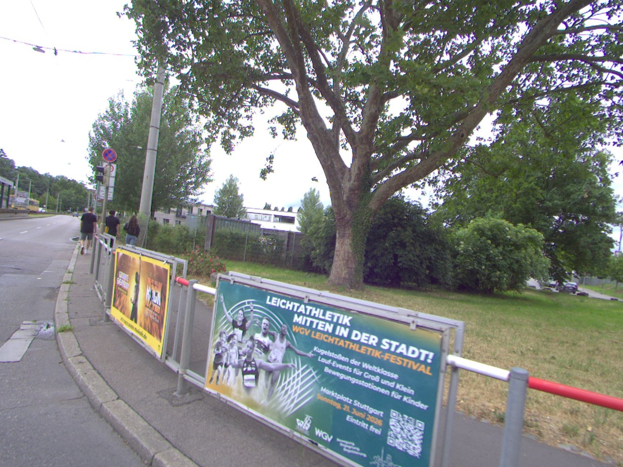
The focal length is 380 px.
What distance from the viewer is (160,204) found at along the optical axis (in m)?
29.8

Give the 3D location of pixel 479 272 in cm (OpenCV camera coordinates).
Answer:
(809, 181, 1842)

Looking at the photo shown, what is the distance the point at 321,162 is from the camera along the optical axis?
1006 centimetres

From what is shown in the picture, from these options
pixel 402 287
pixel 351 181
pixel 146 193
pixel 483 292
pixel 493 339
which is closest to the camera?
pixel 493 339

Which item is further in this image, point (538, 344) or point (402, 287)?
point (402, 287)

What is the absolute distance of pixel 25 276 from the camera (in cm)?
849

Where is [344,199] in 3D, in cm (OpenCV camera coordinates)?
(94, -94, 1119)

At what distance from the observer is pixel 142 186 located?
2617 centimetres

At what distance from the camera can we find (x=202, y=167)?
2926 cm

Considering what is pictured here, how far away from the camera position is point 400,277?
1726cm

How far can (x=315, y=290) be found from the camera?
10.3 meters

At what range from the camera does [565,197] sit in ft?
91.3

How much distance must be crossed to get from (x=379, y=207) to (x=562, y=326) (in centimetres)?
607

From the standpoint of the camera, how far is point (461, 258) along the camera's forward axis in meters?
19.1

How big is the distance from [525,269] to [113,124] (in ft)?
92.2

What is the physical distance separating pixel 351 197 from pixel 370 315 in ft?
13.8

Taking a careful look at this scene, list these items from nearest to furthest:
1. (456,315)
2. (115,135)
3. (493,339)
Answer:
(493,339), (456,315), (115,135)

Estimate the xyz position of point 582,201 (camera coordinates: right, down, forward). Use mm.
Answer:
(17247, -1990, 24509)

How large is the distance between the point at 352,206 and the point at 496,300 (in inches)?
391

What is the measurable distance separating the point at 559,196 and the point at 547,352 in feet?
88.0

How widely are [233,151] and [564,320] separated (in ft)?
48.4

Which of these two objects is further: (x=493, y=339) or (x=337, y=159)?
(x=337, y=159)

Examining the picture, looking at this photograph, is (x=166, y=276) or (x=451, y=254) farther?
(x=451, y=254)
